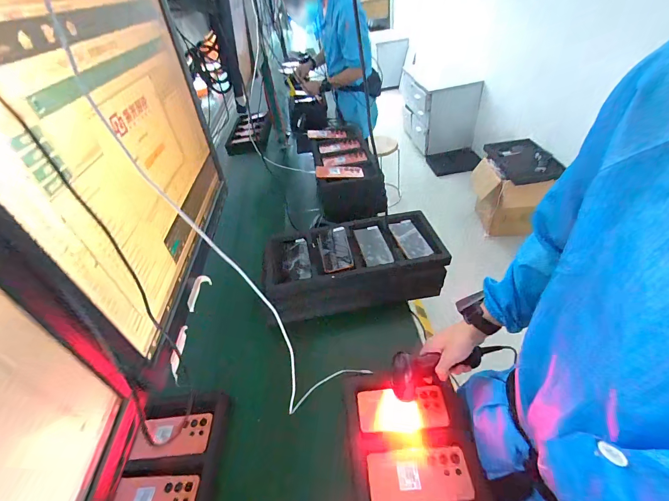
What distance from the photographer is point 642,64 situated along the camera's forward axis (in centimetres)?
21.8

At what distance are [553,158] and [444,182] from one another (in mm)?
1134

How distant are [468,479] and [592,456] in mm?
325

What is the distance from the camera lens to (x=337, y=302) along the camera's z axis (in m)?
0.898

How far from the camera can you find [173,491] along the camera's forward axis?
59.9 centimetres

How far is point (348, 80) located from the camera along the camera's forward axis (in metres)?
1.801

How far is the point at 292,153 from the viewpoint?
1752 mm

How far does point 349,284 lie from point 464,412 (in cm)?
39.8

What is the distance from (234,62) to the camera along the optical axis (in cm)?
84.3

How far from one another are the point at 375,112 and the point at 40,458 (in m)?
2.252

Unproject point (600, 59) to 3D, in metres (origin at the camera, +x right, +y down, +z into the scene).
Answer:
(1.017, -0.730, 1.184)

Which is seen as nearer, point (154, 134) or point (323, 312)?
point (154, 134)

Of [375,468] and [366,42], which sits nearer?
[375,468]

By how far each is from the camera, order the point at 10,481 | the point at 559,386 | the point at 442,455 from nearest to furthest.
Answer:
the point at 10,481, the point at 559,386, the point at 442,455

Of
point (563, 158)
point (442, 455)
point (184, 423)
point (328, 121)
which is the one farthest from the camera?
point (328, 121)

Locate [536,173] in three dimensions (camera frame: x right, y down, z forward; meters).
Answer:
(1.061, -0.406, 1.625)

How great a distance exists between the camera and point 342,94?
1887mm

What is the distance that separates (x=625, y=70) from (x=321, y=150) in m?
1.260

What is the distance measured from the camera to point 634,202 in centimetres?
23.9

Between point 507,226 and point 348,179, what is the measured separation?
126.2 centimetres

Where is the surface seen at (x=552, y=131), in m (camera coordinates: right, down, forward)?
(1.030, -0.563, 1.463)

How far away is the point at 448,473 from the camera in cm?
53.8

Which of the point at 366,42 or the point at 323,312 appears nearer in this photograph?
the point at 323,312
